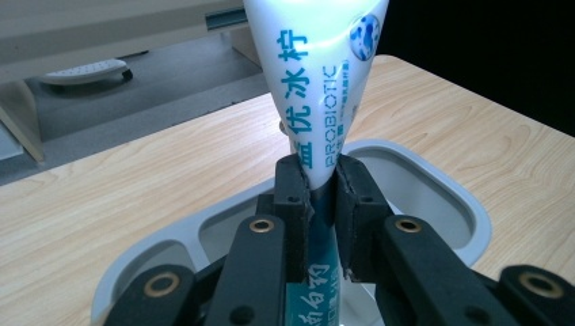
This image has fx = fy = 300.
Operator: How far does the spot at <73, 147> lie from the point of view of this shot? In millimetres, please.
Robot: approximately 1241 mm
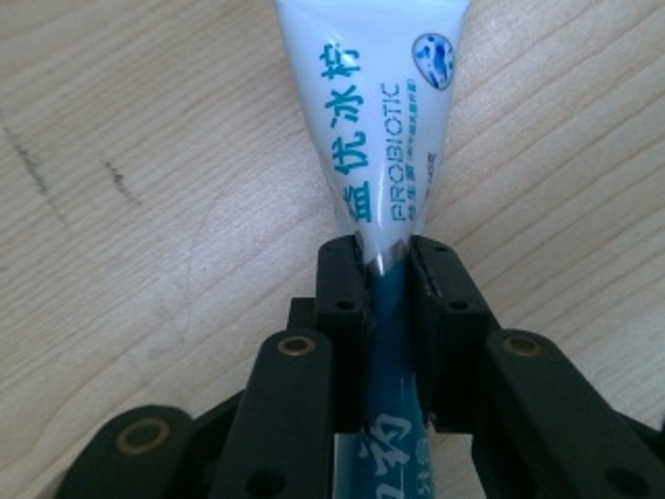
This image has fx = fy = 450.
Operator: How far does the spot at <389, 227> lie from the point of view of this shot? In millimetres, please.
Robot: approximately 92 mm
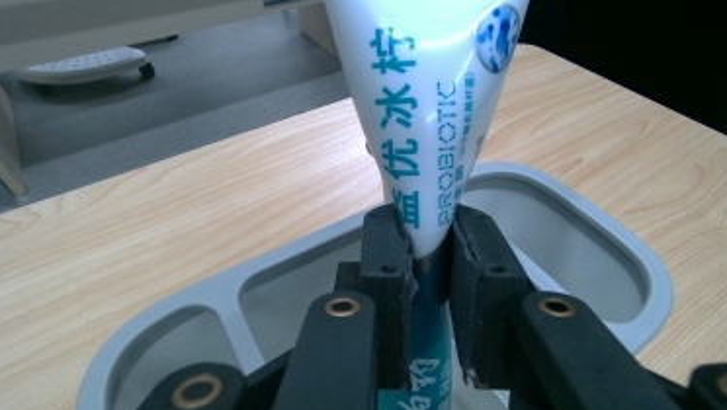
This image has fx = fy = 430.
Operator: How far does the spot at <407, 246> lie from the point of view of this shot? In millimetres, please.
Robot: approximately 90 mm
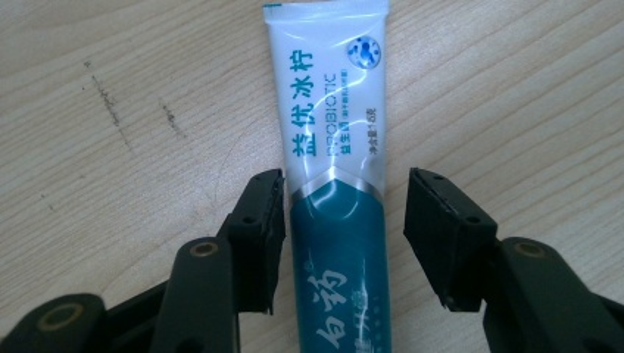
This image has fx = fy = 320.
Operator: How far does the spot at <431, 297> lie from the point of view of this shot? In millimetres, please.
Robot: approximately 125 mm
